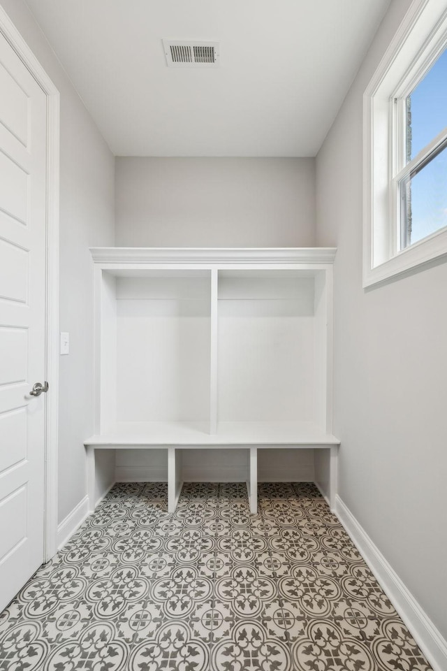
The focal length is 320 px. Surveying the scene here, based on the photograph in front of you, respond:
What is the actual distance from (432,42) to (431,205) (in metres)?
0.66

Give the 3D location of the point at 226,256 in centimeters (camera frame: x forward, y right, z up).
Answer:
(221, 2, 54)

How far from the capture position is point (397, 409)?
1.39 meters

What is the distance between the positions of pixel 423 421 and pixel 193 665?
1198mm

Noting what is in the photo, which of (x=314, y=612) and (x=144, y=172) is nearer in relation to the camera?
(x=314, y=612)

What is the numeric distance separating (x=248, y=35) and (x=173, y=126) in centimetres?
82

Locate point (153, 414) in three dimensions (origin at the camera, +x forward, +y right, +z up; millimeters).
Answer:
(2588, -570, -638)

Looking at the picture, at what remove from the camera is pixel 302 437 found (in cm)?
213

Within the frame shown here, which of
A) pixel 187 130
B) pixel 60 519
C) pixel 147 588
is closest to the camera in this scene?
pixel 147 588

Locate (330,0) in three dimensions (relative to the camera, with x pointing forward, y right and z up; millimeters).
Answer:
(1408, 471, 1480)

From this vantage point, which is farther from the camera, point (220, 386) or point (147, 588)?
point (220, 386)

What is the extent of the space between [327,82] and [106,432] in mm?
2648

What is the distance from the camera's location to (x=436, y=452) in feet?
3.70

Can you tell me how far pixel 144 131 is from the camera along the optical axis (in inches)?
91.0

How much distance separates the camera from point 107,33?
1.58 m

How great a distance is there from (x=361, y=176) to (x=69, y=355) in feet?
6.42

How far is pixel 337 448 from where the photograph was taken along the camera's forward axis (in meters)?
2.09

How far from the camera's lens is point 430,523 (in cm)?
116

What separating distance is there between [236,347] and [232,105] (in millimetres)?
1660

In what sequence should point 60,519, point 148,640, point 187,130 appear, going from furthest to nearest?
point 187,130, point 60,519, point 148,640

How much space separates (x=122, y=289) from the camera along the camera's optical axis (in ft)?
8.44

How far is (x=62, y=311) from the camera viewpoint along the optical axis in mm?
1787

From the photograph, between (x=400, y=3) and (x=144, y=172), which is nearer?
(x=400, y=3)
